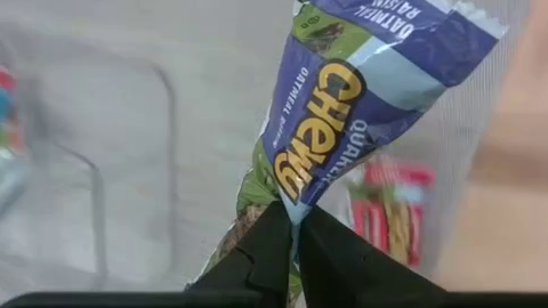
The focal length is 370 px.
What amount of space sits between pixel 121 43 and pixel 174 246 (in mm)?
137

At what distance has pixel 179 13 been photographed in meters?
0.215

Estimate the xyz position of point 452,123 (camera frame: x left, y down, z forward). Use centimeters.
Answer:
(-8.9, -1.5, 19.0)

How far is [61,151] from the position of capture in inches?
10.18

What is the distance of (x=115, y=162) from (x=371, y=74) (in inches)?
8.42

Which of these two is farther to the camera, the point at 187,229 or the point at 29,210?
the point at 29,210

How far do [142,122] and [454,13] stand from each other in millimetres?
203

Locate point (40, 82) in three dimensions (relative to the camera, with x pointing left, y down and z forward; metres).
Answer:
(0.165, -0.050, 0.252)

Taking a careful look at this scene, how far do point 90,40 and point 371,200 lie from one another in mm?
201

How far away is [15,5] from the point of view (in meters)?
0.246

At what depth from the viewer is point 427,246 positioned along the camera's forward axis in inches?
7.96

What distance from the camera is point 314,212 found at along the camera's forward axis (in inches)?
3.77

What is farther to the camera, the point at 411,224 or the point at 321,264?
the point at 411,224

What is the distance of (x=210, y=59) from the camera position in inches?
8.50

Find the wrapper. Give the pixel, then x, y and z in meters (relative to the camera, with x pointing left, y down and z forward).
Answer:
(282, 191), at (-0.002, 0.010, 0.096)

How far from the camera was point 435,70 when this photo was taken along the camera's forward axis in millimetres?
73

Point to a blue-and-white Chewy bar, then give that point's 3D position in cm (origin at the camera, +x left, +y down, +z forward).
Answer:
(369, 80), at (-2.0, -1.5, 7.8)

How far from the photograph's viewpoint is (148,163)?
241mm

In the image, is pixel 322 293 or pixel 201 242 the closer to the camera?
pixel 322 293
